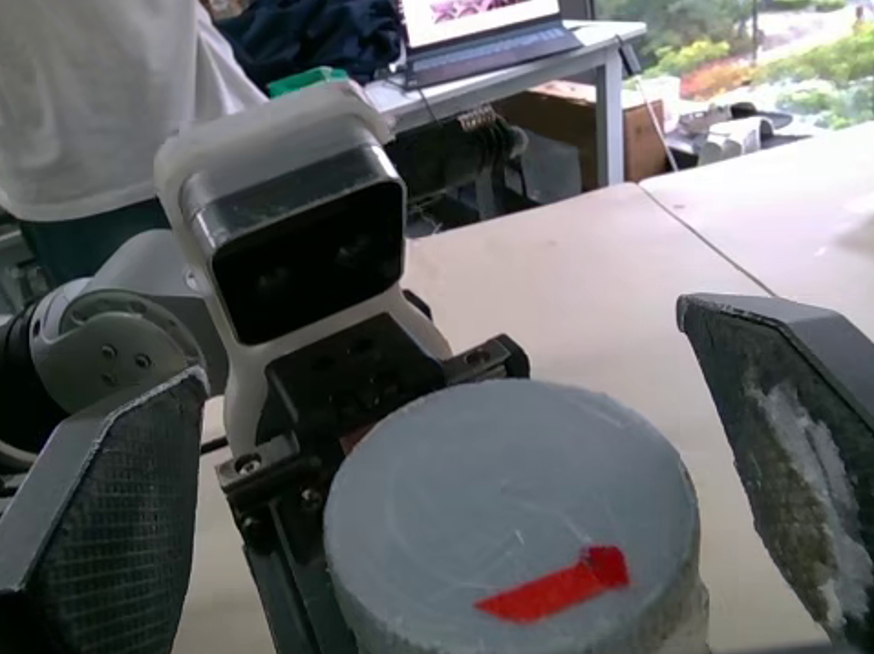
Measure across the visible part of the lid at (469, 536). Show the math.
Real size ≈ 4.0 cm
Opposite edges: (327, 551), (700, 514)
Size in pixels = √((700 − 327)² + (551 − 514)²) = 375 px
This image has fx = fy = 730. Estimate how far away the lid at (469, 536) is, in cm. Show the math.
Depth = focal length × real size / size in pixels = 730 × 4.0 / 375 = 7.8 cm
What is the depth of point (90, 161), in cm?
96.6
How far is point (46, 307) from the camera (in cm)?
25.5
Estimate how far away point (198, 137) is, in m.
0.144
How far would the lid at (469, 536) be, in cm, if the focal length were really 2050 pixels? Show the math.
Depth = focal length × real size / size in pixels = 2050 × 4.0 / 375 = 21.9 cm
